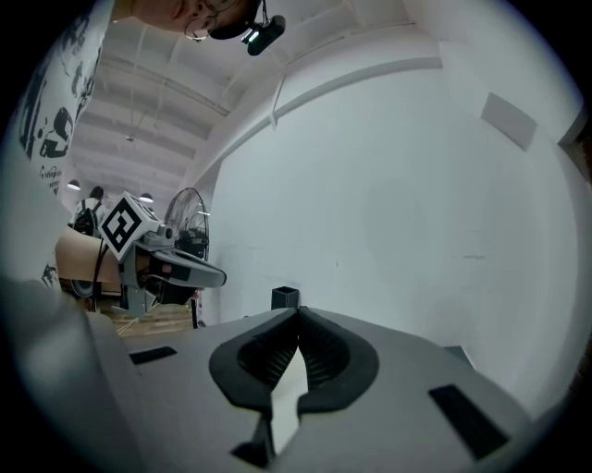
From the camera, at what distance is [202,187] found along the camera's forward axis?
261.0cm

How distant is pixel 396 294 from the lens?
1.339 ft

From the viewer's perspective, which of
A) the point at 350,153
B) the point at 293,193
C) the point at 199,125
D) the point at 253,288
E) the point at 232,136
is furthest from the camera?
the point at 199,125

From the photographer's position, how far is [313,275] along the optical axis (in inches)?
24.35

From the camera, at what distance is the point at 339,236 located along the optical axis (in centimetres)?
57.5

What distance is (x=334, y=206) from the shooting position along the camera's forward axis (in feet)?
1.994

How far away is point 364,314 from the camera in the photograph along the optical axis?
0.457 metres

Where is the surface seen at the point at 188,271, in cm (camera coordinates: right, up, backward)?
(-14.0, -4.5, -15.0)

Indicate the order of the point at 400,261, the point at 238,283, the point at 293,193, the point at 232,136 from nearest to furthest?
the point at 400,261
the point at 293,193
the point at 238,283
the point at 232,136

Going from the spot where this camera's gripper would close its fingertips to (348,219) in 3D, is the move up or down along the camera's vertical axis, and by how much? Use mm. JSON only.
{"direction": "up", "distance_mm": 122}

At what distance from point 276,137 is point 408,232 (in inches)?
44.56

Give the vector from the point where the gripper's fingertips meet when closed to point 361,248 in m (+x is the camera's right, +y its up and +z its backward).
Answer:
(0.253, 0.003, -0.405)

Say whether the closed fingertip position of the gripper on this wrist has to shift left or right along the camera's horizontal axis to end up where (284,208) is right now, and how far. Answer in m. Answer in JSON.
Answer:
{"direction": "left", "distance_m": 0.068}

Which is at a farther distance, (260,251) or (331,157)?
(260,251)

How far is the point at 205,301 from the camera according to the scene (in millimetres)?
1410

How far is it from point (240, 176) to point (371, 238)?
124.5 centimetres

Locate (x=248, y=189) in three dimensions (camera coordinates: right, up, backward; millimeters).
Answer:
(-406, 383, -1092)

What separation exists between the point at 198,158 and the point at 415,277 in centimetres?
474.0

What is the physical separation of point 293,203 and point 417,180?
58.8 cm

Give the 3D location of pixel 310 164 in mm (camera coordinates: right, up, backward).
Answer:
(72, 399, -731)

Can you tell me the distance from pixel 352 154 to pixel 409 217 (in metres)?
0.387

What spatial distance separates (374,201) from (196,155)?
16.692 feet

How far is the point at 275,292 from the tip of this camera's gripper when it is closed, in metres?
0.556

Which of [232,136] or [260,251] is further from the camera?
[232,136]

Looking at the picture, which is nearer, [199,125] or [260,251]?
[260,251]

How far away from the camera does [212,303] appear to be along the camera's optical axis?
1.285 m

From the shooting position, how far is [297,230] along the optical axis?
71.5 cm
